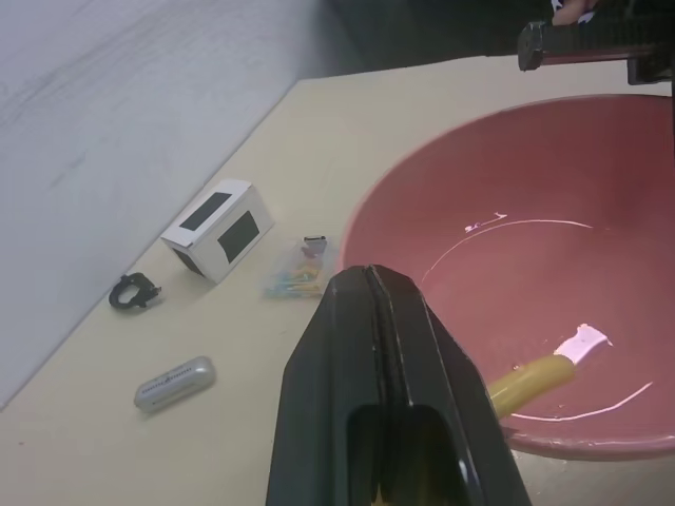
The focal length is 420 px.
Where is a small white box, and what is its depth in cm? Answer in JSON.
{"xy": [215, 227], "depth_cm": 47.1}
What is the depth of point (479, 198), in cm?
20.9
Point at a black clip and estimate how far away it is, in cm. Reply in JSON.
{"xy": [133, 291], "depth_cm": 53.6}
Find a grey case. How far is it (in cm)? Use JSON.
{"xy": [175, 382], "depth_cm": 38.0}
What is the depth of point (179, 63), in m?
0.659
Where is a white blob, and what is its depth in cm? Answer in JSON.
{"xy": [581, 339], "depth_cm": 15.6}
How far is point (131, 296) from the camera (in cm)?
53.1
